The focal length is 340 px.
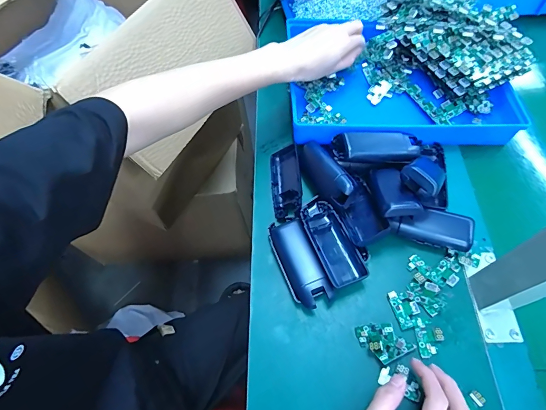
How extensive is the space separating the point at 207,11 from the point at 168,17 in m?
0.078

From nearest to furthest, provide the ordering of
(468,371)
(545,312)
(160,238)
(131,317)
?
(468,371) < (545,312) < (131,317) < (160,238)

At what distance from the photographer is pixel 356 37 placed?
0.467m

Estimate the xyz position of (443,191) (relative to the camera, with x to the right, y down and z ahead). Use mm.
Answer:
(219, -17, 435)

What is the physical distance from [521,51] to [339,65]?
0.257 m

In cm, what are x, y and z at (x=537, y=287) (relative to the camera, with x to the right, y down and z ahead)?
(22.6, 7.0, 29.0)

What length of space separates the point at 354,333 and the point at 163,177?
459 millimetres

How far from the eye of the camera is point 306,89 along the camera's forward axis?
1.680 ft

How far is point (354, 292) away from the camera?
1.302 ft

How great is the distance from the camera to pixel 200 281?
121.0 centimetres

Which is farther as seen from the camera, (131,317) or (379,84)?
(131,317)

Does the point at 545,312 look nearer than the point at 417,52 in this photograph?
Yes

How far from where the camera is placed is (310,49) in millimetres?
450

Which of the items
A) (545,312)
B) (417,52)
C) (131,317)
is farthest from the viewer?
(131,317)

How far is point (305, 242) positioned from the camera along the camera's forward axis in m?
0.397

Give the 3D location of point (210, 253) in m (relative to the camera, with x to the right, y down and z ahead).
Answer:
(-0.222, 0.175, 1.217)

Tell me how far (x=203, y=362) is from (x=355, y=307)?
303 millimetres

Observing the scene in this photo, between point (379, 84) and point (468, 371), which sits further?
point (379, 84)

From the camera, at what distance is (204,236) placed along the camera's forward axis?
1.218 m

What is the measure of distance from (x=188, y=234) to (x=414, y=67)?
918mm

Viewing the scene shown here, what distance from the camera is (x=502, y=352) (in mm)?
354

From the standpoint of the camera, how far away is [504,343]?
14.02 inches
